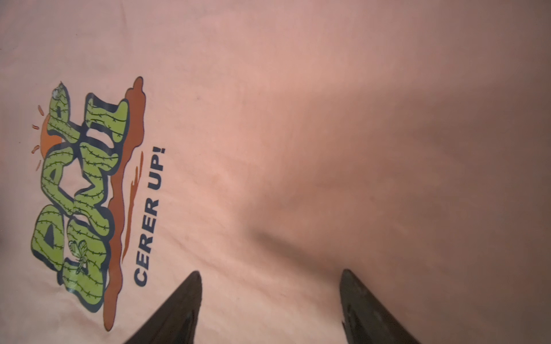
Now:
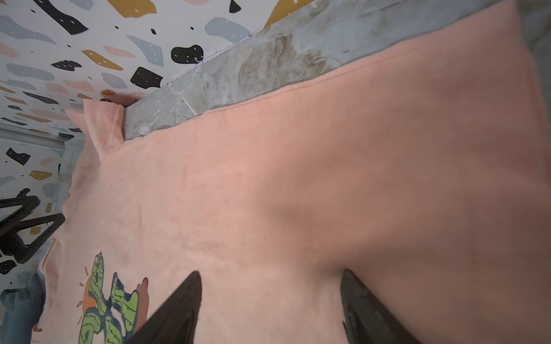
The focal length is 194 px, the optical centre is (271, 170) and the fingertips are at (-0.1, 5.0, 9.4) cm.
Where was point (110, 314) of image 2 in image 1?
[87, 137]
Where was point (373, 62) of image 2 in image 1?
out of view
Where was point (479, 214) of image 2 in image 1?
out of view
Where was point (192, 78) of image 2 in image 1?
out of view
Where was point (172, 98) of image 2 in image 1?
out of view
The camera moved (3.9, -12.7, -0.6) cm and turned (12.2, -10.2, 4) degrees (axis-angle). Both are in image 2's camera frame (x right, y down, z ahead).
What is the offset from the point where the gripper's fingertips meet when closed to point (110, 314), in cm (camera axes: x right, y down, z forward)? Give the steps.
Same point in image 1: (87, 137)
Lens distortion: small, but non-square pixels can throw off triangulation
Depth ≈ 23.2 cm
Right of the camera ≈ -19.3 cm
Down from the camera ≈ 16.2 cm
Offset = (right, down, depth) - fingertips = (-19.3, 16.2, 23.2) - (-0.1, 5.0, 9.4) = (-19.2, 11.2, 13.8) cm
Between the fingers? no
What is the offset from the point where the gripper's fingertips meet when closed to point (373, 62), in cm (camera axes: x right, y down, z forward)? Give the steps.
Same point in image 1: out of view, so can't triangulate
Depth ≈ 10.8 cm
Right of the camera ≈ 5.7 cm
Down from the camera ≈ -5.7 cm
Offset = (right, down, depth) - fingertips = (5.7, -5.7, 10.8) - (-0.1, 5.0, 9.4) = (5.8, -10.7, 1.4) cm
Between the fingers? no
